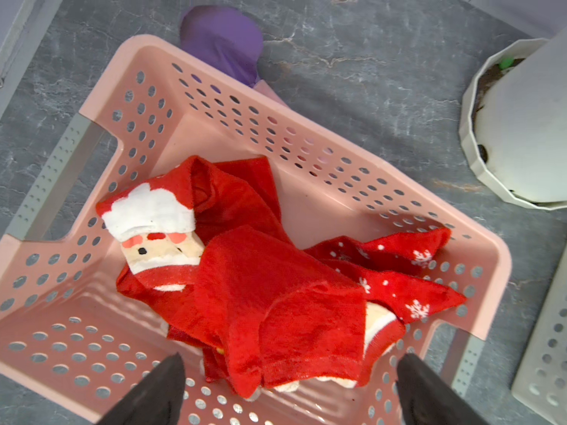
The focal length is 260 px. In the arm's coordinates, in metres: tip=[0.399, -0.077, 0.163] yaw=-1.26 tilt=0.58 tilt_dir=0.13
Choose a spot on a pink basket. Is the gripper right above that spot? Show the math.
Pink basket: at (47, 324)
Spot straight below the gripper: (267, 298)
Error right in the picture: about -0.163 m
Error up in the picture: about -0.007 m
Picture right, in the arm's axes = (cos(yaw), sin(yaw)) = (cos(-1.26), sin(-1.26)) = (0.306, -0.952)
Picture up, in the arm's axes = (-sin(yaw), cos(yaw)) = (0.952, 0.306)
Move = error right * picture right + error up * picture up = -0.163 * (0.306, -0.952) + (-0.007) * (0.952, 0.306) = (-0.057, 0.153) m
New position = tip + move = (0.399, -0.077) + (-0.057, 0.153) = (0.342, 0.076) m
Distance to move = sqrt((-0.057)^2 + 0.153^2) = 0.163 m
Lined up (within 0.02 m)? 0.163 >= 0.02, so no
